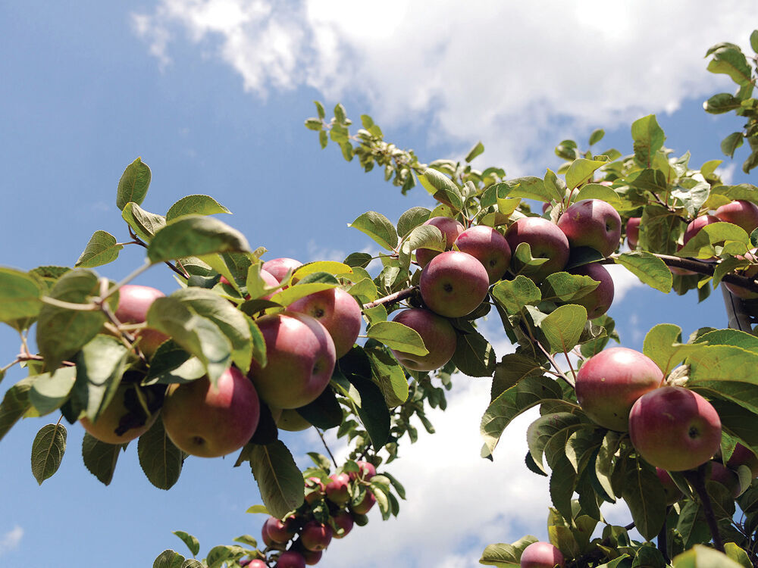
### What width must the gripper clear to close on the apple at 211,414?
7.4 centimetres

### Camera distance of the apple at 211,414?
53.5 centimetres

